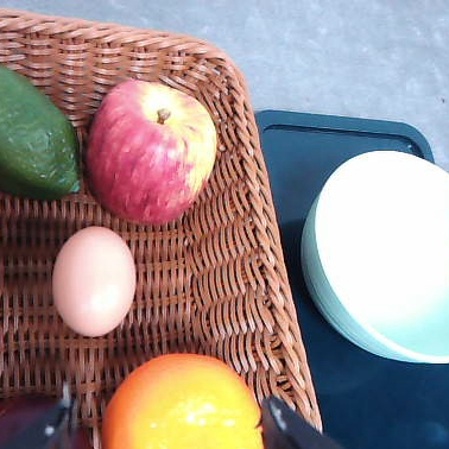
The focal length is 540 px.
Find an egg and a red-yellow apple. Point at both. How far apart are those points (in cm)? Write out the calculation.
Egg: pixel (94, 266), depth ≈ 27.3 cm
Red-yellow apple: pixel (152, 139), depth ≈ 27.1 cm
Gap across the image ≈ 7.0 cm
Depth gap = 27.3 - 27.1 = 0.2 cm
Distance = √(gap across the image² + depth gap²) = √(7.0² + 0.2²) = 7.0 cm
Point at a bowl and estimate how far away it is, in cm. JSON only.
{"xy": [405, 267], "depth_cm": 38.8}
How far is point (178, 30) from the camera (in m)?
0.41
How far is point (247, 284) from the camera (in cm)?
30.3
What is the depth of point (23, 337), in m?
0.29
